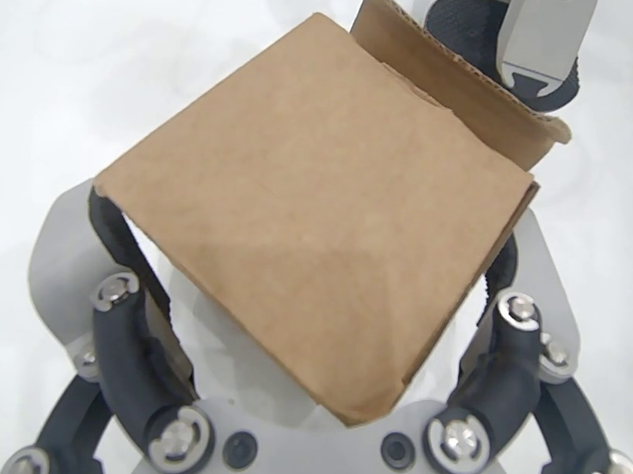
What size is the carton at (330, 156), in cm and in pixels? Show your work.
Physical size ≈ 8.5 cm
Edges: (239, 68), (469, 290)
Size in the image = √((469 - 239)² + (290 - 68)²) = 320 px
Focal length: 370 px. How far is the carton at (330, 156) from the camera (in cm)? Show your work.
Distance from the camera = focal length × physical size / size in the image = 370 × 8.5 / 320 = 9.8 cm
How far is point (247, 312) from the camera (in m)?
0.078
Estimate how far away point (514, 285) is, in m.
0.090
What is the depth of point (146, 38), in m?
0.201
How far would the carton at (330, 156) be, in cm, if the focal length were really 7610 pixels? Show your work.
Distance from the camera = focal length × physical size / size in the image = 7610 × 8.5 / 320 = 202.1 cm
